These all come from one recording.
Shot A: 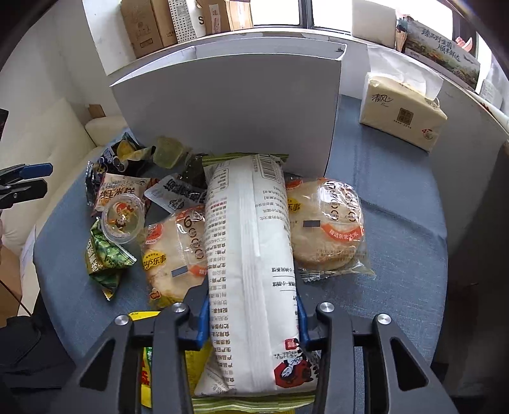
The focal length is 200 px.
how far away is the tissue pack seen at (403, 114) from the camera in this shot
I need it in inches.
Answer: 7.3
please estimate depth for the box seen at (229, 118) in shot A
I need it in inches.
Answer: 6.5
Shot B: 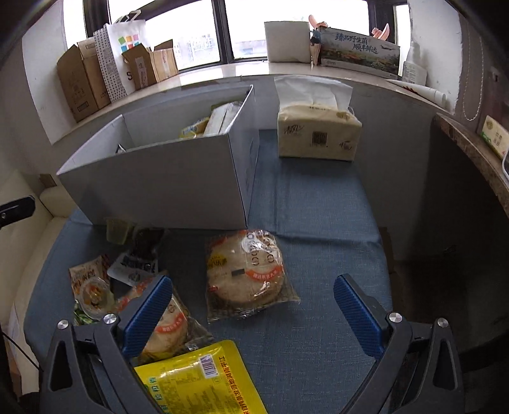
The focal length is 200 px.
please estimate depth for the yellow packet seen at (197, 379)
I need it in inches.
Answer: 4.6
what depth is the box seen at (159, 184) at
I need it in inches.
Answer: 7.2
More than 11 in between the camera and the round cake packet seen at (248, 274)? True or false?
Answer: False.
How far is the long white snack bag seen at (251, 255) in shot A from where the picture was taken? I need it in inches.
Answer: 3.6
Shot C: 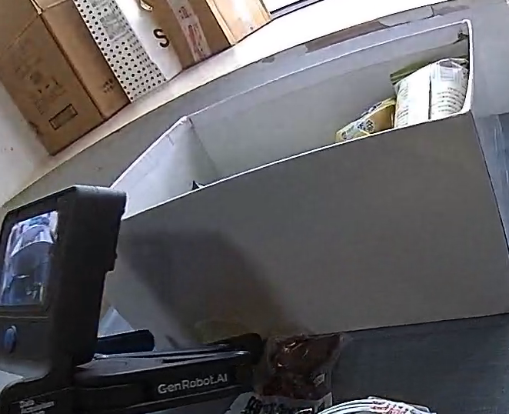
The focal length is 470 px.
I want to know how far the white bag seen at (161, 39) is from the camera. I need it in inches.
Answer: 36.4
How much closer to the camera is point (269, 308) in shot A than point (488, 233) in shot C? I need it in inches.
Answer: 5.0
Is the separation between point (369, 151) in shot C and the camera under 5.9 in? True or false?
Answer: False.
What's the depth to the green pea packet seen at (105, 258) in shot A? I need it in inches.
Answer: 5.2
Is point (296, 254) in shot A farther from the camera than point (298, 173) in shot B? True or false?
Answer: False.
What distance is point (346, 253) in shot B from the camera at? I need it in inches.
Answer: 7.6
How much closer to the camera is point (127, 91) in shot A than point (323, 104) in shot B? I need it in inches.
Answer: 3.7
